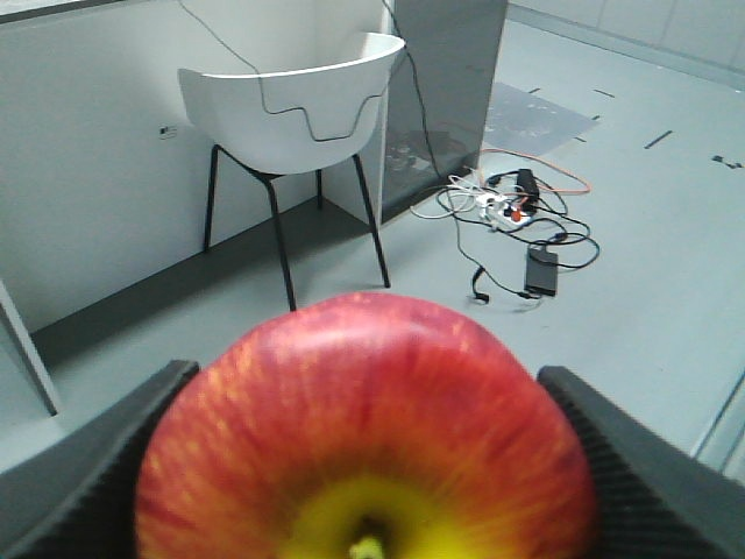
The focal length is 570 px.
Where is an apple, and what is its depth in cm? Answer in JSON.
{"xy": [368, 425], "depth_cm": 8.6}
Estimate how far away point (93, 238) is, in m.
1.662
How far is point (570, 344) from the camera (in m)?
1.708
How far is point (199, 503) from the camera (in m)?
0.084
